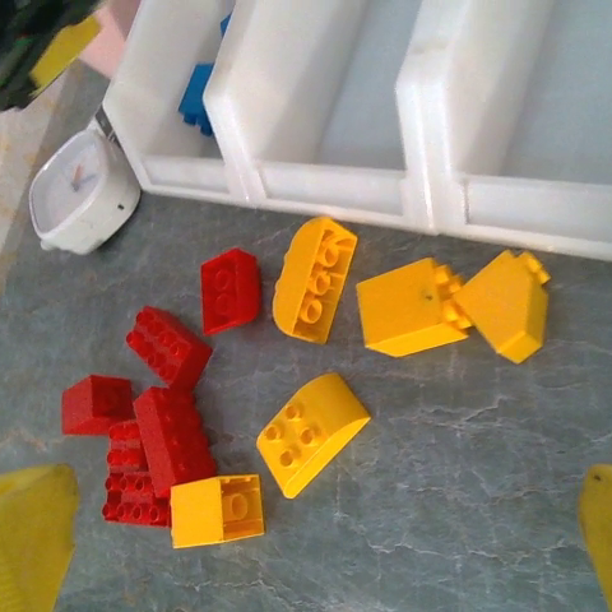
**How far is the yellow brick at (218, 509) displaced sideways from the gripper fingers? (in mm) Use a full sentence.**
The lateral offset of the yellow brick at (218, 509) from the gripper fingertips is 56 millimeters to the left.

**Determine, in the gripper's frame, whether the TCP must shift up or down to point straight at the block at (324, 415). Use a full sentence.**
To aim directly at the block at (324, 415), the end effector must shift, in its own frame, down.

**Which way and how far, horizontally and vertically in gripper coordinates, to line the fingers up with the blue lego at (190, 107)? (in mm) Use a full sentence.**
The in-plane displacement from the gripper axis to the blue lego at (190, 107) amounts to 98 millimeters to the left and 42 millimeters up.

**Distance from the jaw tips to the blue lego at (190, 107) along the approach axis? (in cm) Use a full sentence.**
The along-axis distance from the fingertips to the blue lego at (190, 107) works out to 30.9 centimeters.

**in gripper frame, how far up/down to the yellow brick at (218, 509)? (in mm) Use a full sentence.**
The up/down move of the end effector in its own frame that lines it up with the yellow brick at (218, 509) is 133 millimeters down.

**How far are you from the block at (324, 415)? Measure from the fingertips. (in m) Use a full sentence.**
From the end effector fingertips to the block at (324, 415) it is 0.155 meters.

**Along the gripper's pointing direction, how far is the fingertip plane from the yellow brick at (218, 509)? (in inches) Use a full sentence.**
The remaining forward travel before the fingers are even with the yellow brick at (218, 509) is 4.4 inches.

